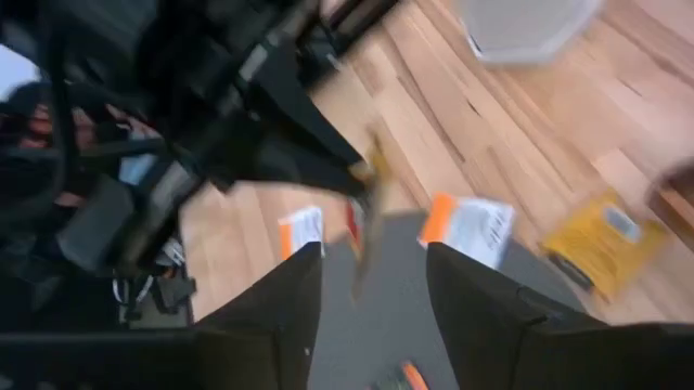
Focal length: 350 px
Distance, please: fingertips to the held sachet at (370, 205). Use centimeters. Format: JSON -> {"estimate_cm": 6.8}
